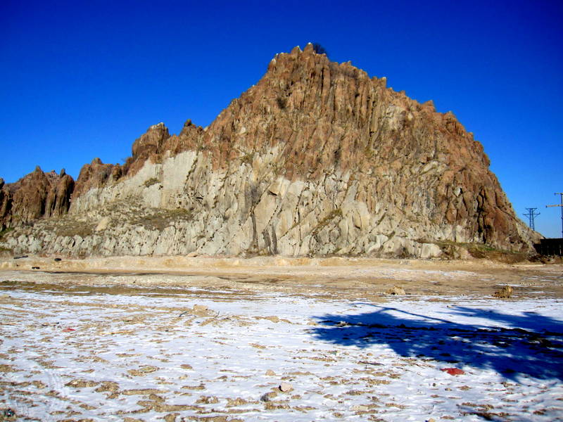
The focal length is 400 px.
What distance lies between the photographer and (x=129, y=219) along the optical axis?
68.1 metres

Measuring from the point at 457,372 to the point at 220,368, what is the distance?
15.8 feet

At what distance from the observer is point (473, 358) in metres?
9.06

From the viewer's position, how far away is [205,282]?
32500 mm

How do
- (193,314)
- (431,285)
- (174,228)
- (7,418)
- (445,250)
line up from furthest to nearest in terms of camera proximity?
1. (174,228)
2. (445,250)
3. (431,285)
4. (193,314)
5. (7,418)

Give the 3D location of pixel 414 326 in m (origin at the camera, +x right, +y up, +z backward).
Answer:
(4.43, -3.85, -13.32)

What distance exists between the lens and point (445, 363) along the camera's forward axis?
8797 mm

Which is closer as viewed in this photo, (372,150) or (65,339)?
(65,339)

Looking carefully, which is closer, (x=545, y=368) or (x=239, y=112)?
(x=545, y=368)

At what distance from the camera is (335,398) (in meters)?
6.71

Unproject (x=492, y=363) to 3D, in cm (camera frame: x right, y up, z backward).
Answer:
(455, -328, -863)

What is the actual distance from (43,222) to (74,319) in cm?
7006

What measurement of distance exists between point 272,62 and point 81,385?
75.3 meters

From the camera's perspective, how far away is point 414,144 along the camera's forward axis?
6306 centimetres

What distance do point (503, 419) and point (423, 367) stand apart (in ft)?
9.03

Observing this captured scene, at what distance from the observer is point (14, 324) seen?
1327 cm

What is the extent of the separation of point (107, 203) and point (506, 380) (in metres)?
78.2

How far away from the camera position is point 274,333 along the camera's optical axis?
12.1 m

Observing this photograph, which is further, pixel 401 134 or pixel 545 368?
pixel 401 134

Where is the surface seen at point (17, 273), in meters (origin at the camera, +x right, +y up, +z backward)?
(-27.24, -6.51, -41.44)

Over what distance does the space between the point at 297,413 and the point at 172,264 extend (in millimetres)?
50426

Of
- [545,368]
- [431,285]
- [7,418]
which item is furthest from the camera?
[431,285]

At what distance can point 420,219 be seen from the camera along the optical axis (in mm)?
56344
